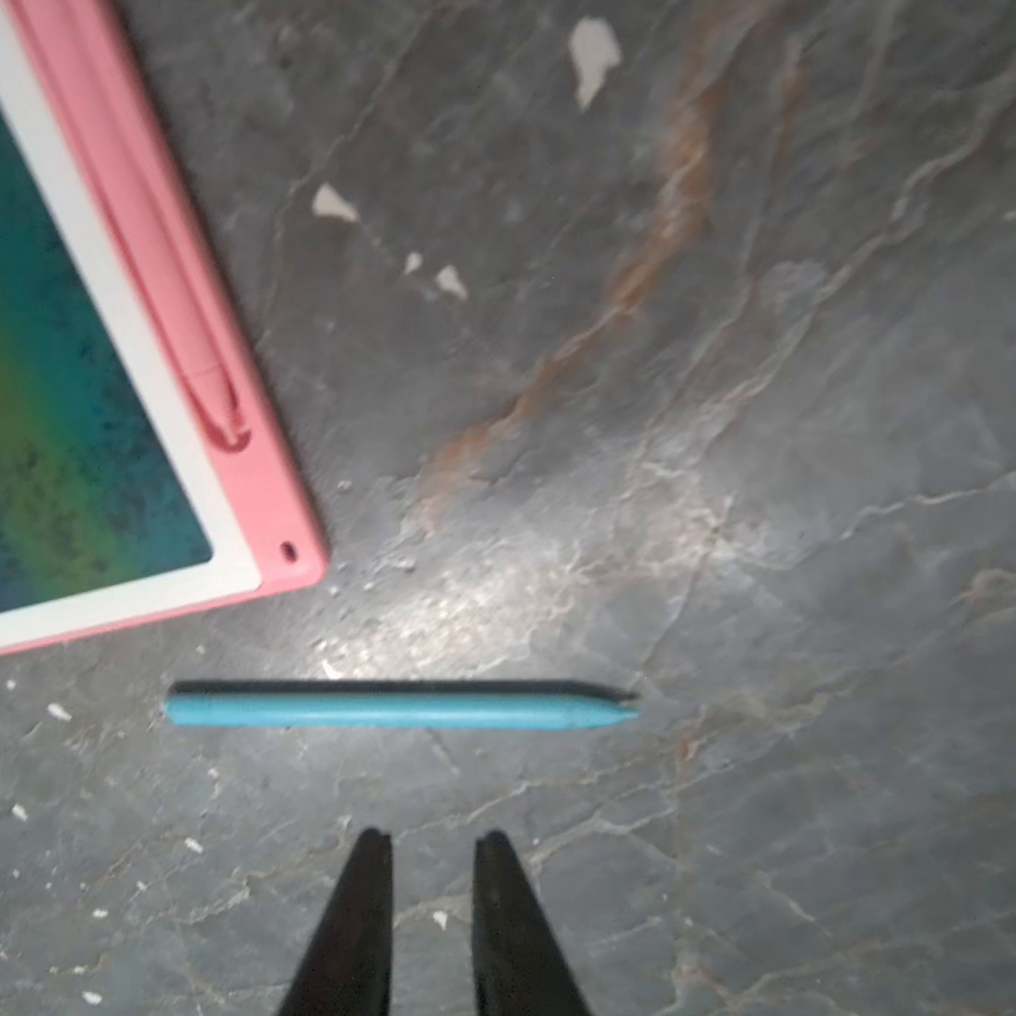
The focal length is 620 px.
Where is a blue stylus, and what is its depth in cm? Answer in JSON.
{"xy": [192, 708], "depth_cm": 16.4}
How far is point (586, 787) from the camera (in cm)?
16.0
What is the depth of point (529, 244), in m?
0.109
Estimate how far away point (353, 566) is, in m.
0.142
